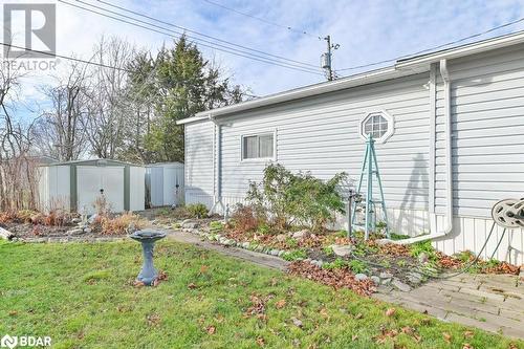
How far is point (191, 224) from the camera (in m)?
8.047
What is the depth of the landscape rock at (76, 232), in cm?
685.2
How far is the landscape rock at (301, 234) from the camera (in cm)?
618.4
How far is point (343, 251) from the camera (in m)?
5.104
